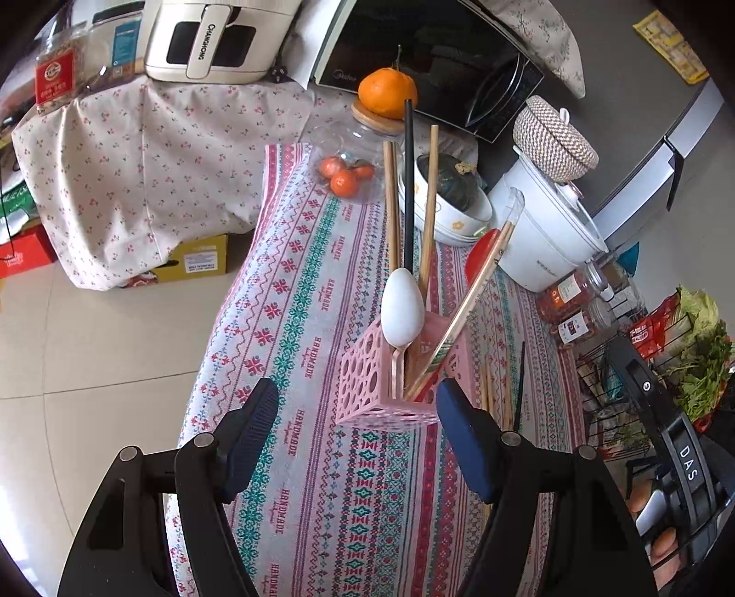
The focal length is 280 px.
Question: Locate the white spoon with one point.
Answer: (403, 312)

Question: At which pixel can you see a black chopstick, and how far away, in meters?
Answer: (408, 184), 0.142 meters

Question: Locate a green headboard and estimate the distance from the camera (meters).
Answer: The camera can't see the green headboard from here.

